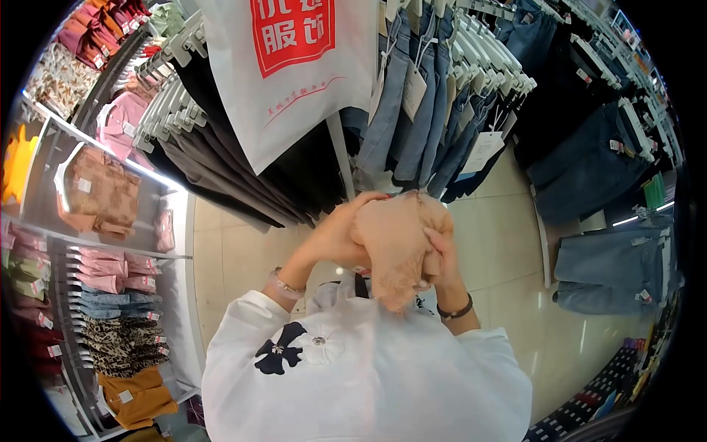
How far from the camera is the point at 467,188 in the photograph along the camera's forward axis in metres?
0.59

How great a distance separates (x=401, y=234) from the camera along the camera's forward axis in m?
0.23

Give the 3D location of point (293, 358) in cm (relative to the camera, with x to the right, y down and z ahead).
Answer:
(-5.6, 14.6, 20.1)

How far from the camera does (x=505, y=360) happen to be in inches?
7.56

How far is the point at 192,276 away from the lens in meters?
1.32

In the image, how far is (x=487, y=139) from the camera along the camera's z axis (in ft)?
1.27

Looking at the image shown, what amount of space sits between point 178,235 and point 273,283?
1.47 meters

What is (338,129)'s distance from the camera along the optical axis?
0.59 m

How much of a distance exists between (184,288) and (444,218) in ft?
5.47

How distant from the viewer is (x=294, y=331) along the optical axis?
245 mm

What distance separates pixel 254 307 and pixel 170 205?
1629 millimetres

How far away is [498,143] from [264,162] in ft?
1.61

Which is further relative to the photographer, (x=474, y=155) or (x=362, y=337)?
(x=474, y=155)

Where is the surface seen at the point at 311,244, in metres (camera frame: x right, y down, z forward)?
(-0.048, 0.034, 0.308)

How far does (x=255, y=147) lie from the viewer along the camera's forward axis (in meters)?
0.33

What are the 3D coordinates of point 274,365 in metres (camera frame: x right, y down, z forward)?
(-0.073, 0.149, 0.188)

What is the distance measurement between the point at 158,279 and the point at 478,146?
2062 mm

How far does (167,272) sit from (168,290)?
14.3 cm

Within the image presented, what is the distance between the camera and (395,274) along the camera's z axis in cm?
23.8
